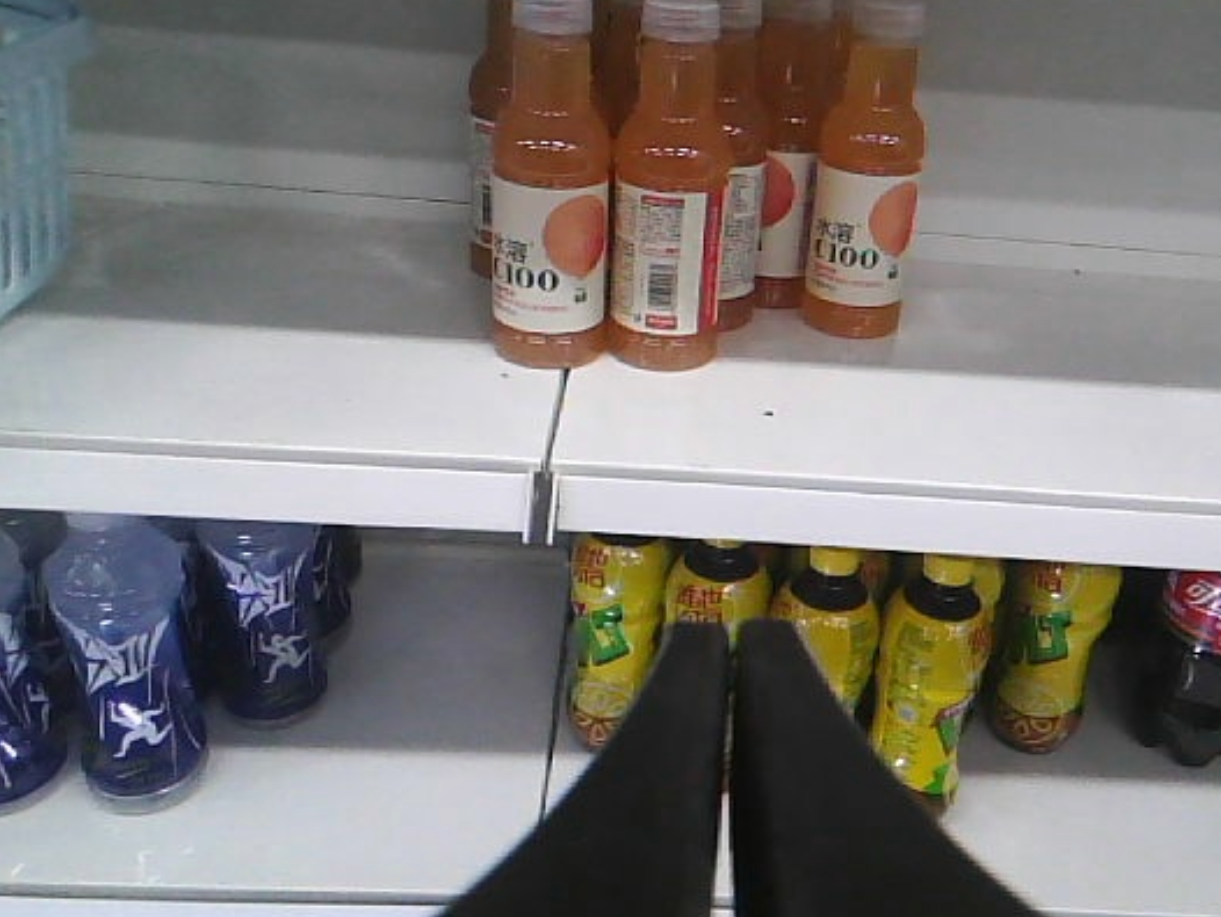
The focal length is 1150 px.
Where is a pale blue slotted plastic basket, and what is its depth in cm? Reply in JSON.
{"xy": [42, 31], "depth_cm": 62.4}
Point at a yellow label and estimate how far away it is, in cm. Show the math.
Location: (929, 665)
Endpoints: (878, 685), (967, 705)
Apparent span = √((967 - 878)² + (705 - 685)²) = 91 px
Physical span ≈ 5.4 cm
Depth = focal length × physical span / apparent span = 1150 × 5.4 / 91 = 68.2 cm
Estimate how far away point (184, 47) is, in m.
0.784
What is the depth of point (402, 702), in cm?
82.4
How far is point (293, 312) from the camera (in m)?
0.678
